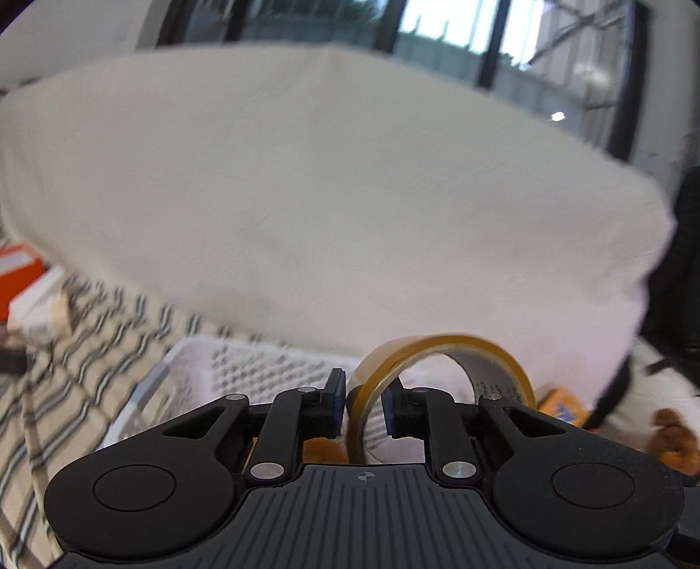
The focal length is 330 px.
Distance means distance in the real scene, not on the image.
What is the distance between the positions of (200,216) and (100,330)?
281 millimetres

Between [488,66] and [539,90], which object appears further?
[539,90]

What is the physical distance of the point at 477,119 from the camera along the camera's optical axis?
1.300 feet

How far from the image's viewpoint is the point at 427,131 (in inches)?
15.99

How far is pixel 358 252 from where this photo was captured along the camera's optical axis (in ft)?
1.496

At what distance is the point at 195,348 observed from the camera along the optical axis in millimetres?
332

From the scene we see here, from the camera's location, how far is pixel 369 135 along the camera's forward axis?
0.415 metres

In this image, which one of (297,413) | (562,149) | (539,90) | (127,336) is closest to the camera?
(297,413)

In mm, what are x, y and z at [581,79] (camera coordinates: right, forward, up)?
(917, 897, 908)

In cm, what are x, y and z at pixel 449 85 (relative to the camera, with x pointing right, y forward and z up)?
(12.9, 39.7, 31.4)

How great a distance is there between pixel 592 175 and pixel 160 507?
1.888 ft

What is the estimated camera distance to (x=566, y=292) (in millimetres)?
436

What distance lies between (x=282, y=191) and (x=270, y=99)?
152 millimetres

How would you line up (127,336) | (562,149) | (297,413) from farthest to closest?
(127,336), (562,149), (297,413)

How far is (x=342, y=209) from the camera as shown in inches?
17.43

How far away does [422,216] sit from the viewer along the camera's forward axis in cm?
43.4

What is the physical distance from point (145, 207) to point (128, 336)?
0.226 metres

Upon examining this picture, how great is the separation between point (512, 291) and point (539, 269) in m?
0.053

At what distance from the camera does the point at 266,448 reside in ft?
0.225

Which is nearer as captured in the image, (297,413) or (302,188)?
(297,413)

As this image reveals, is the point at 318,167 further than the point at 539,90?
No

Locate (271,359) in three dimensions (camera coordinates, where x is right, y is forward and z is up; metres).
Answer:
(-0.100, 0.345, -0.070)

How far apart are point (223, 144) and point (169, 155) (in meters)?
0.107
